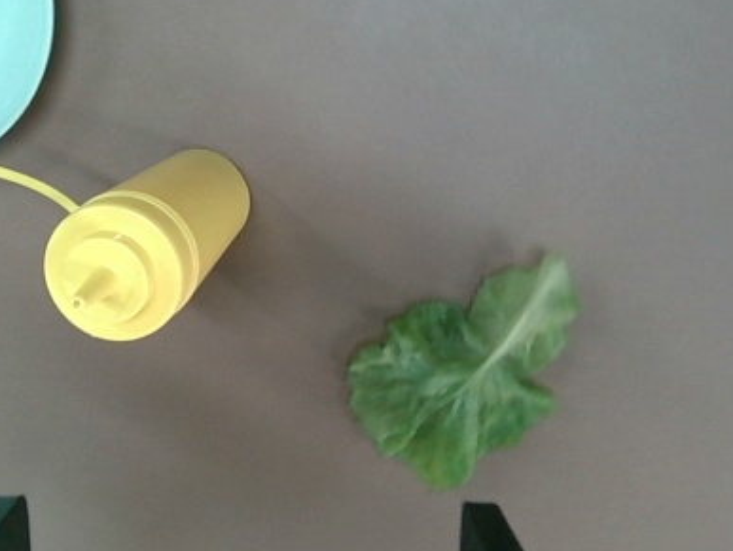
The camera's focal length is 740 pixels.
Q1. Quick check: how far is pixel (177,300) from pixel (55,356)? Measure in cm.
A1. 23.8 centimetres or so.

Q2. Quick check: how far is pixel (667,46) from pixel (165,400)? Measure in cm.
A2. 38.4 centimetres or so.

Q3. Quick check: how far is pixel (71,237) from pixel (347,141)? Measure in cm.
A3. 19.7 centimetres or so.

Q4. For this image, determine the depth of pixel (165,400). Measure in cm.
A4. 50.1 centimetres, roughly.

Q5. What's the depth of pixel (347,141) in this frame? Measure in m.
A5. 0.444 metres, roughly.

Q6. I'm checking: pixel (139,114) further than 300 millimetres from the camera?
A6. yes

